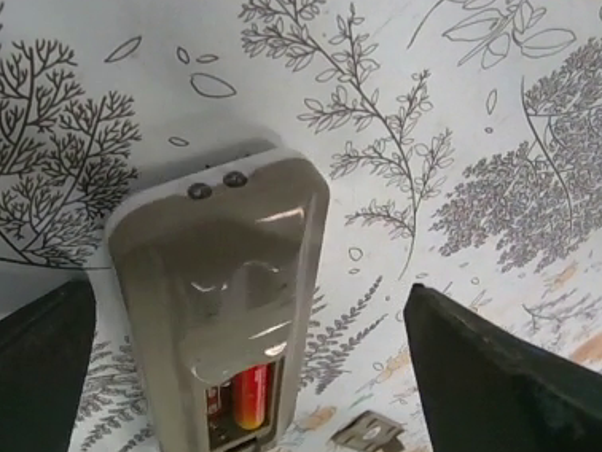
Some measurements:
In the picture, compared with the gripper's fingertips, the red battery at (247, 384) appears lower.
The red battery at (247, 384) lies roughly 1.3 inches from the fingertips.
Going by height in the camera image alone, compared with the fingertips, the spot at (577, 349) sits lower.
